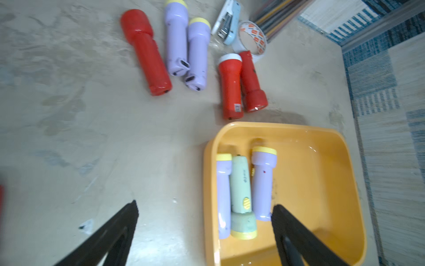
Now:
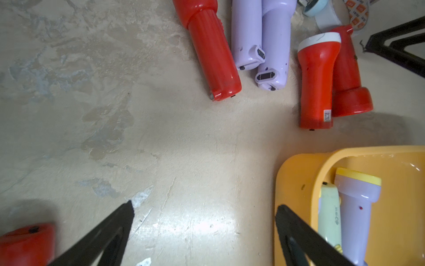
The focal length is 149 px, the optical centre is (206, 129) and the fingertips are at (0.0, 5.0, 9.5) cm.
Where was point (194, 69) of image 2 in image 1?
[138, 73]
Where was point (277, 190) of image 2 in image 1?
[203, 161]
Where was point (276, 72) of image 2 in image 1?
[196, 76]
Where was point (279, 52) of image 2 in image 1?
[198, 63]
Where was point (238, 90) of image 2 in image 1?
[170, 87]
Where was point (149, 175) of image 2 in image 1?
[97, 149]
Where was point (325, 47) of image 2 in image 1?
[230, 62]
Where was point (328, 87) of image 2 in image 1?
[236, 88]
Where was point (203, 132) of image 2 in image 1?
[144, 118]
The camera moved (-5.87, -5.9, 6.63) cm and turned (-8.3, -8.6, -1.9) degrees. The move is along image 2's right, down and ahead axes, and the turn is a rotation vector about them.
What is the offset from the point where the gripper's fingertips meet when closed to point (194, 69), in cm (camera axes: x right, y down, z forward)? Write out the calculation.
Same point in image 1: (138, 73)
Lens distortion: small
Corrected for the turn = (138, 73) rotated by (8.3, 8.6, 1.9) degrees = (162, 49)
Disparity in x = 162 - 194 = -32 px
Pixels from centre = 162 - 206 = -44 px
Depth = (focal length · move right - pixels from centre · move ahead) / disparity = (149 · (-5.87) - (-44) · 6.63) / (-32) = (-874.63 - (-291.72)) / (-32) = -582.91 / (-32) = 18.2 cm
Right of the camera ≈ -1.5 cm
Down from the camera ≈ -6.9 cm
Offset = (right, down, depth) - fingertips = (-1.5, -6.9, 18.2) - (0.0, 5.0, 9.5) = (-1.5, -11.9, 8.7) cm
Between the fingers? no
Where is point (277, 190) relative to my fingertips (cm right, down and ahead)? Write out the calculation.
Same point in image 1: (203, 161)
Lens distortion: small
Corrected for the turn = (203, 161) rotated by (8.3, 8.6, 1.9) degrees = (225, 139)
Disparity in x = 225 - 277 = -52 px
Pixels from centre = 225 - 206 = 19 px
Depth = (focal length · move right - pixels from centre · move ahead) / disparity = (149 · (-5.87) - 19 · 6.63) / (-52) = (-874.63 - 125.97) / (-52) = -1000.6 / (-52) = 19.2 cm
Right of the camera ≈ 9.2 cm
Down from the camera ≈ 7.4 cm
Offset = (right, down, depth) - fingertips = (9.2, 7.4, 19.2) - (0.0, 5.0, 9.5) = (9.2, 2.4, 9.7) cm
Between the fingers? no
